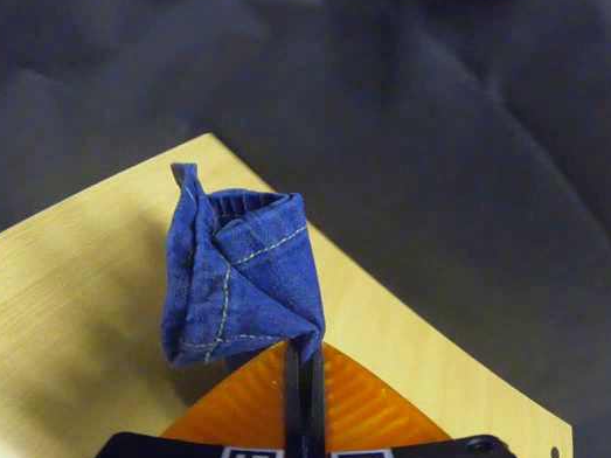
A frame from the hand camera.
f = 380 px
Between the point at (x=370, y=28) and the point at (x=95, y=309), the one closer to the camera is the point at (x=95, y=309).
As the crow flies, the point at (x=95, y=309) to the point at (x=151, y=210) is 163 millimetres.
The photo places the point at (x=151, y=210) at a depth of 413 millimetres.
